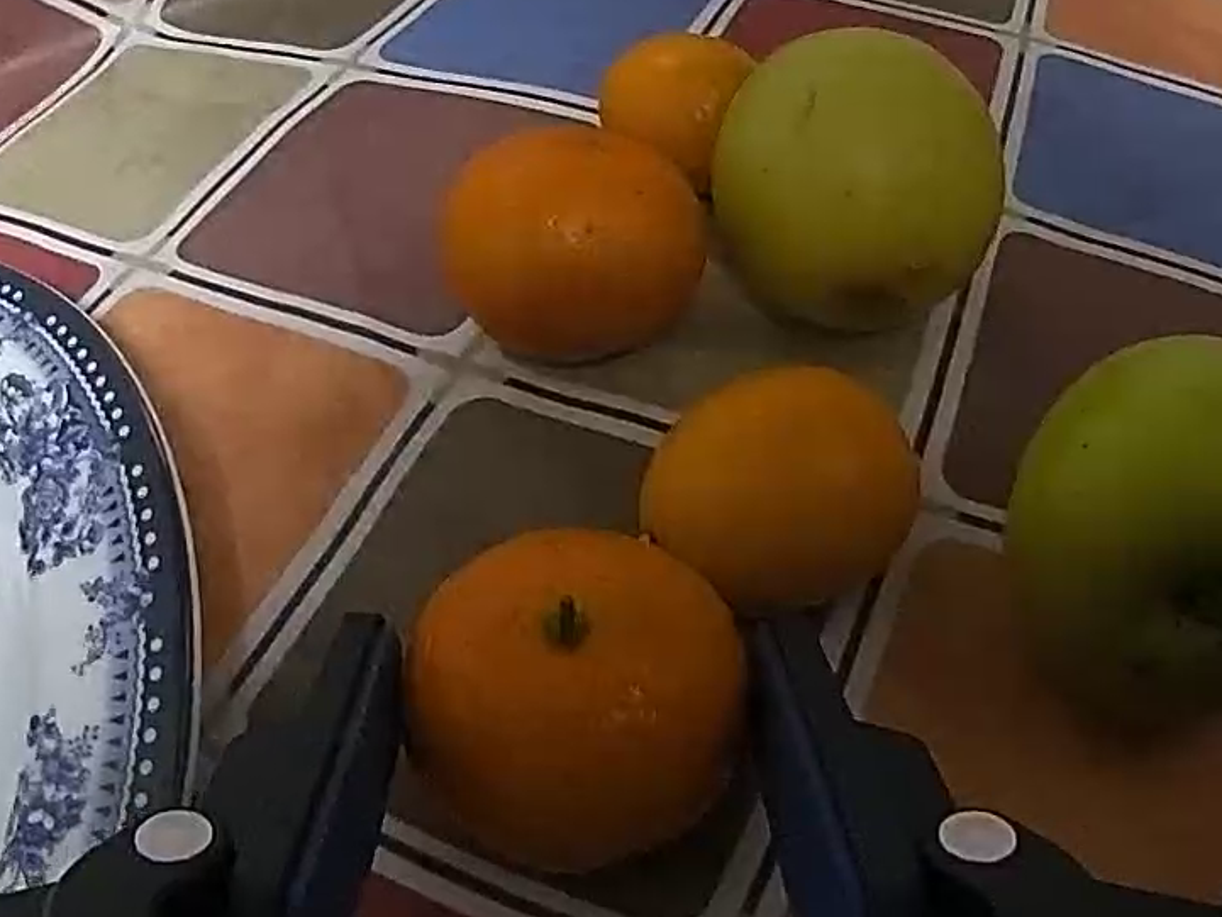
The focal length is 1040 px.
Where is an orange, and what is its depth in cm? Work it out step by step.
Position in the image: (570, 666)
Edge pixels: (405, 700), (741, 700)
Size in the image = 741 − 405 = 336 px
Actual size ≈ 3.6 cm
Distance = focal length × actual size / size in the image = 1040 × 3.6 / 336 = 11.1 cm
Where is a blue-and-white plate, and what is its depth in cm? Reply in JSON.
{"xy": [5, 477], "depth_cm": 15.4}
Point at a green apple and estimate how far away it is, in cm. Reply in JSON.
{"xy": [1182, 507], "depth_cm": 10.2}
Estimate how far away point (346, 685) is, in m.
0.10
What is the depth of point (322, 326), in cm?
18.4
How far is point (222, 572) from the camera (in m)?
0.15
